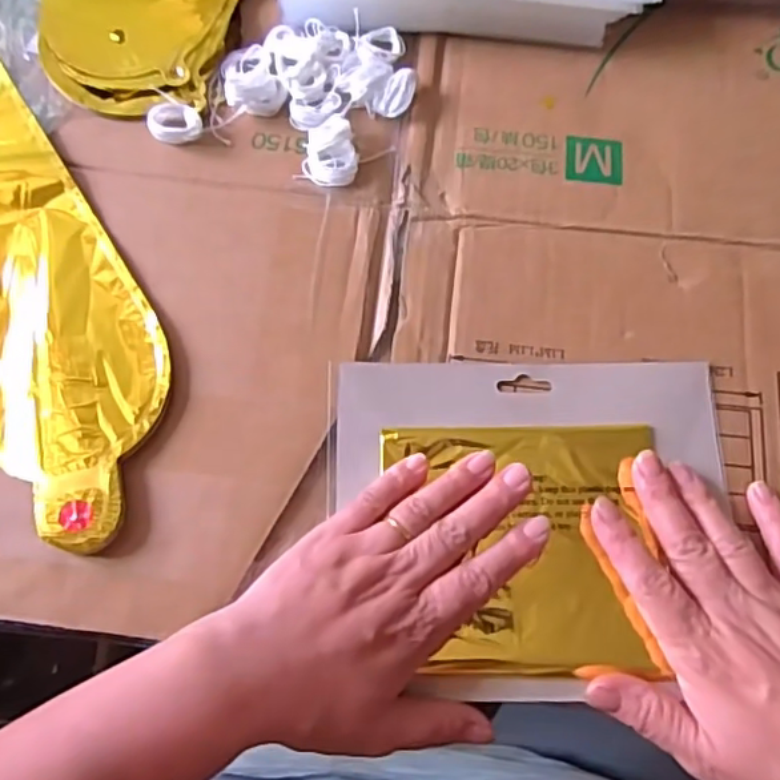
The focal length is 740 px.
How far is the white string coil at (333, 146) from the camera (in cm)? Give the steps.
Opposite edges: (333, 115), (333, 187)
Real span ≈ 4.2 cm
Span in the image = 187 - 115 = 72 px
Depth = focal length × real span / span in the image = 740 × 4.2 / 72 = 43.2 cm
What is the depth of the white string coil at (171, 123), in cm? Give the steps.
Opposite edges: (146, 123), (202, 123)
Real span ≈ 3.3 cm
Span in the image = 202 - 146 = 56 px
Depth = focal length × real span / span in the image = 740 × 3.3 / 56 = 43.6 cm
